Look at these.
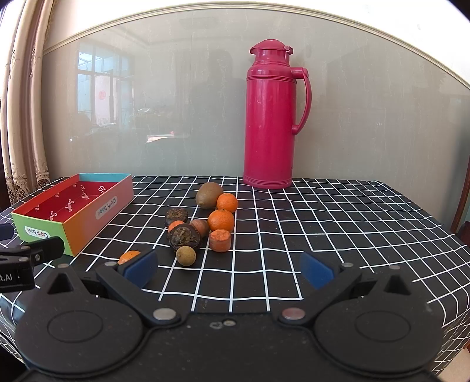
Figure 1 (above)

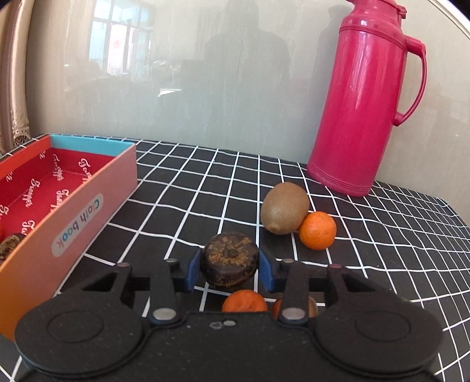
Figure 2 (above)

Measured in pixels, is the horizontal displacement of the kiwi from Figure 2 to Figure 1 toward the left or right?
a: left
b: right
a
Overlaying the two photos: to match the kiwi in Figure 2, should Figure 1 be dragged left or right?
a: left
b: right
b
